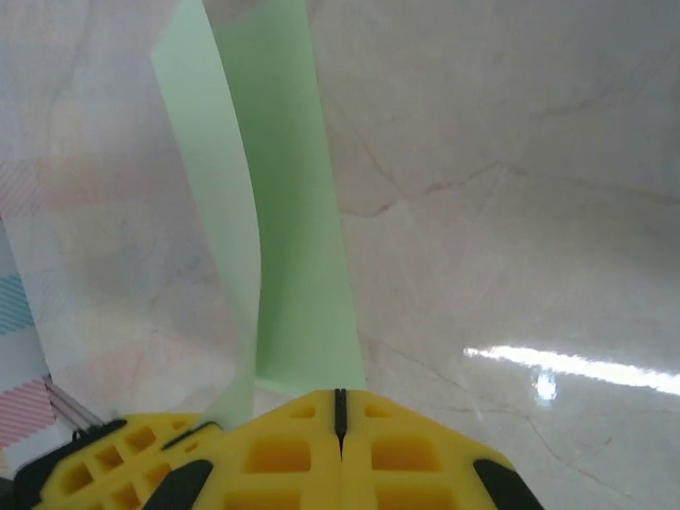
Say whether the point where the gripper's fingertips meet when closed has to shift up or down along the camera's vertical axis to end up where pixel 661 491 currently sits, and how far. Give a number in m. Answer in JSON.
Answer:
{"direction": "down", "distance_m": 0.033}

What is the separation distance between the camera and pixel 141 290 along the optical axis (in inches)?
13.01

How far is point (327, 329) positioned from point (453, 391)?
0.064 meters

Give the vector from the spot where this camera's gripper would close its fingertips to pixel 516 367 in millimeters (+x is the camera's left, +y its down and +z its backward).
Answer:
(-60, 2, -48)

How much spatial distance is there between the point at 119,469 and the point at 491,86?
18.5 cm

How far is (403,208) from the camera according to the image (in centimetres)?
15.4

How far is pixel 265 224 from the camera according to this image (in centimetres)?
20.9

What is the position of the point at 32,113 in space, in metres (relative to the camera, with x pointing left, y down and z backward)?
(0.292, -0.138, -0.398)

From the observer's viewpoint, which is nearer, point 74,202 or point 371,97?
point 371,97

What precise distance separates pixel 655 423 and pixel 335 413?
0.330ft

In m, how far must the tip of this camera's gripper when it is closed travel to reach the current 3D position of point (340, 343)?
0.102

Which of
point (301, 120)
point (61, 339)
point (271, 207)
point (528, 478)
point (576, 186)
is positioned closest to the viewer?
point (576, 186)

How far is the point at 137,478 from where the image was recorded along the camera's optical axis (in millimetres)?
153

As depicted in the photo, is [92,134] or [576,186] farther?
[92,134]

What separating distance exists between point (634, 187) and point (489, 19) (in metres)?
0.062

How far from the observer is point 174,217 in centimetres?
26.7

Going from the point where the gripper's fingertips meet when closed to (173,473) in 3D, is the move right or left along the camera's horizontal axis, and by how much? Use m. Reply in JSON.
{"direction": "left", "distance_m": 0.025}

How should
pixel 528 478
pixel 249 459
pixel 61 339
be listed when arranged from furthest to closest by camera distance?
1. pixel 61 339
2. pixel 528 478
3. pixel 249 459

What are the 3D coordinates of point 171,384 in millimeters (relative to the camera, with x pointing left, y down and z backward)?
(133, 104, -339)

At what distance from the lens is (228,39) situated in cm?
19.3

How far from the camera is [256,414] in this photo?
26.1cm

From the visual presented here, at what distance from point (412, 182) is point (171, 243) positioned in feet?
0.619

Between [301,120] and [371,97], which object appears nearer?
[371,97]

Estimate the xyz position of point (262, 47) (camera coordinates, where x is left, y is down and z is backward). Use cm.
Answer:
(3.1, -9.1, -18.0)

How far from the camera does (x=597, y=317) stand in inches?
4.73

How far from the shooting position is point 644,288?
0.111m
